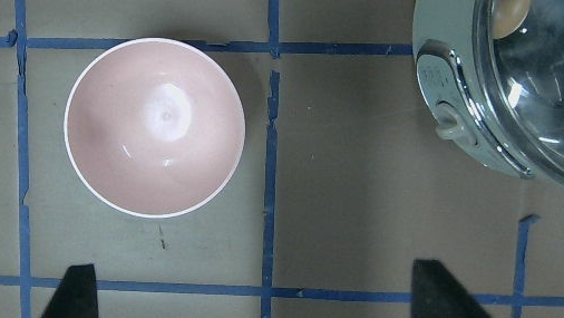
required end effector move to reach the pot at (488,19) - right 7 inches, up 3 inches and forward 8 inches
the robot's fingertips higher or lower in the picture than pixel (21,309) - higher
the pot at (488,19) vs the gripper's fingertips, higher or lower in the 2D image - higher
